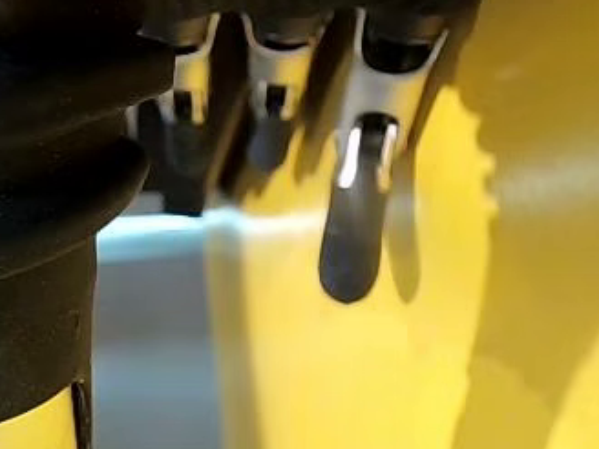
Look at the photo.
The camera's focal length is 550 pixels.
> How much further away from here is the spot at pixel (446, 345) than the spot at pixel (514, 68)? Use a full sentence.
The additional distance from the camera to the spot at pixel (446, 345), beyond the spot at pixel (514, 68), is 2.2 centimetres.
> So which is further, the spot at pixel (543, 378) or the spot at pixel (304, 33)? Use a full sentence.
Of the spot at pixel (543, 378) and the spot at pixel (304, 33), the one farther from the camera is the spot at pixel (304, 33).
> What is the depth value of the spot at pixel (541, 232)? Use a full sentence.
From the viewpoint of this photo, the spot at pixel (541, 232) is 11.4 centimetres away.
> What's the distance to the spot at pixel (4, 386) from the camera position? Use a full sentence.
From the look of it, the spot at pixel (4, 386) is 6.5 centimetres from the camera.
